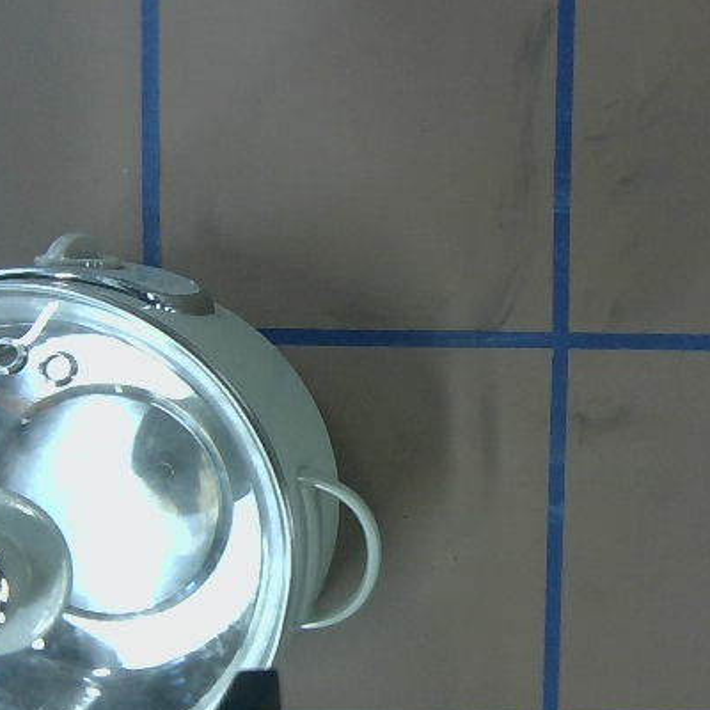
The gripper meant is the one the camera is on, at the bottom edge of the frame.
gripper has to go right for the lid at [91, 574]? Reply YES or NO.
NO

In the direction the gripper is pointing, how far off is the lid at [91, 574] in inches?
The lid at [91, 574]: 10.4 inches.

